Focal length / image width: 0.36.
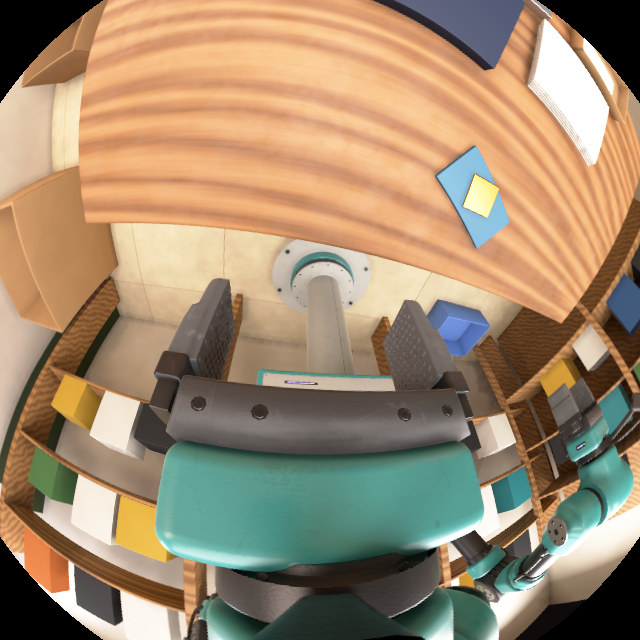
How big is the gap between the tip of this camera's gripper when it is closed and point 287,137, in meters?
0.248

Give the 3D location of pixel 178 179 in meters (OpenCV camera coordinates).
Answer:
(-0.200, -0.199, 0.245)

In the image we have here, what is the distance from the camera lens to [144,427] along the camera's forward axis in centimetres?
64.9

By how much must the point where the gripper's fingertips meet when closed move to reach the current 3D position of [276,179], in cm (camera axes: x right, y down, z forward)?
(-5.5, -18.3, 13.5)

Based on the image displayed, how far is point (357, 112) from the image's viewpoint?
0.206 metres

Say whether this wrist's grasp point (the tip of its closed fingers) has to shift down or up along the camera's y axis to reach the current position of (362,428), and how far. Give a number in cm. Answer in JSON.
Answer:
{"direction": "down", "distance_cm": 3.4}

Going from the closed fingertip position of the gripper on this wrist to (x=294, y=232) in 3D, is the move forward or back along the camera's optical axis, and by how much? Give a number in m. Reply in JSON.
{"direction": "forward", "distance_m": 0.192}

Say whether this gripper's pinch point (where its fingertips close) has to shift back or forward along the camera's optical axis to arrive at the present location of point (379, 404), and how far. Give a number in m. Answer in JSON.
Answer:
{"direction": "back", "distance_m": 0.065}

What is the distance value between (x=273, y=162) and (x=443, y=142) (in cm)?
23.7

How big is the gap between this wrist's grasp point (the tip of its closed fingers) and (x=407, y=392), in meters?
0.073

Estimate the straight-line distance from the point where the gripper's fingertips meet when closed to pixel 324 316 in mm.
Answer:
777

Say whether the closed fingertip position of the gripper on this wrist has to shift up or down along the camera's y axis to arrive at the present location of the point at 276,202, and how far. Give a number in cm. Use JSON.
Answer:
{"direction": "up", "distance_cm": 15.9}

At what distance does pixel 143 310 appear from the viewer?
53.94 inches

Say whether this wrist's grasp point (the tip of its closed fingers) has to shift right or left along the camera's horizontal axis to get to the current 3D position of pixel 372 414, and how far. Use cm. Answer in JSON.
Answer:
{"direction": "right", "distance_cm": 1.8}

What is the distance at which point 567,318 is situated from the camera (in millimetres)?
1062

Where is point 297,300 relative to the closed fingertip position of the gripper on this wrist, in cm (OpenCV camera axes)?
(-11.7, -10.0, 109.3)

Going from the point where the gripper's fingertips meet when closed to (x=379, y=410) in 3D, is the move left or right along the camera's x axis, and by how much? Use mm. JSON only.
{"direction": "right", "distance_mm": 20}

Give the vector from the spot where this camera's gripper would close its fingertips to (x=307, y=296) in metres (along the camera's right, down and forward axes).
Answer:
(-0.056, -0.107, 0.953)

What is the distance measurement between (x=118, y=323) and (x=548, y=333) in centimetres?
340.6

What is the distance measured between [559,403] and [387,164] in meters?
0.418
